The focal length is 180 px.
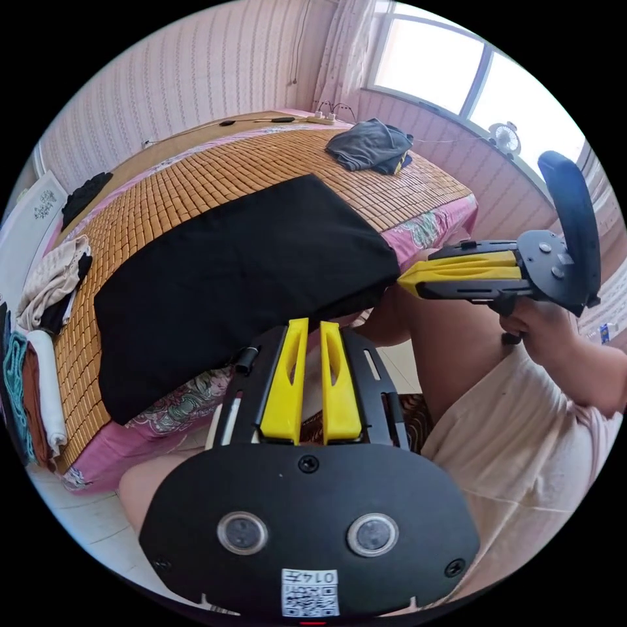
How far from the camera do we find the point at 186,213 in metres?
0.339

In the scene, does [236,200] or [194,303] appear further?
[236,200]

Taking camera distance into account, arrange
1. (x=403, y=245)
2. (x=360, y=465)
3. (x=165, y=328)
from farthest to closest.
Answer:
1. (x=403, y=245)
2. (x=165, y=328)
3. (x=360, y=465)

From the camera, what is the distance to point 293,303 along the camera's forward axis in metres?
0.252

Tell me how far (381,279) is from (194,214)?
441 mm

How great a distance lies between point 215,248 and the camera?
0.256m

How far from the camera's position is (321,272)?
11.04 inches

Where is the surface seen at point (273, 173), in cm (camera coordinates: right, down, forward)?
(-13.1, -44.1, 44.7)

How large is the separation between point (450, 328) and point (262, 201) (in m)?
0.403

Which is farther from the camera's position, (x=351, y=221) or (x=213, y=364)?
(x=351, y=221)

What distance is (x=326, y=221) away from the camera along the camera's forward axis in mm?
325

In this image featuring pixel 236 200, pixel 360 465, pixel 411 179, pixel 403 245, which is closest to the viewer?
pixel 360 465

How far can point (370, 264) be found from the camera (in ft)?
1.020

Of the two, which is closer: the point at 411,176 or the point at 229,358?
the point at 229,358

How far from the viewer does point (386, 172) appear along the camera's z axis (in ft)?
1.676

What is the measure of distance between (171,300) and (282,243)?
0.193m

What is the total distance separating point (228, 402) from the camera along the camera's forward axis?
0.067 m

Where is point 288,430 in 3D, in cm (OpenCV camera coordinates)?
(-1.0, 4.1, 5.9)

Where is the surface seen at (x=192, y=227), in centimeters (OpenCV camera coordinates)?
(-21.8, -16.0, 25.7)

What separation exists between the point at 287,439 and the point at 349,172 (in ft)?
2.253

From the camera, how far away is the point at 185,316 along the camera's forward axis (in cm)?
20.8

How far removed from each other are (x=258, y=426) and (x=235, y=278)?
230mm

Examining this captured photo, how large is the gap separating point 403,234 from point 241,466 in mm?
498
